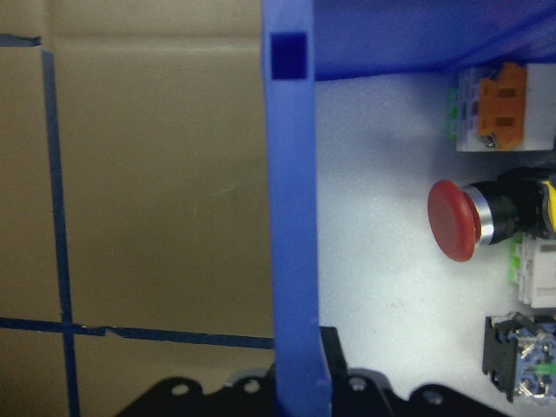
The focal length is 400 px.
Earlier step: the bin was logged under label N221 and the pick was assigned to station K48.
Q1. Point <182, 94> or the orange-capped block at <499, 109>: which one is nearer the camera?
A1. orange-capped block at <499, 109>

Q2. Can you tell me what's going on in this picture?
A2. A wrist or gripper camera looks down on a blue-walled bin holding a red push button and several small electrical parts, next to a brown surface marked with strips of dark blue tape.

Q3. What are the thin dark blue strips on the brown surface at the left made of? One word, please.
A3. Tape

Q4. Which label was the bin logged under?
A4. N221

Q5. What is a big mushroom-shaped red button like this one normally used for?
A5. Stopping a machine in an emergency

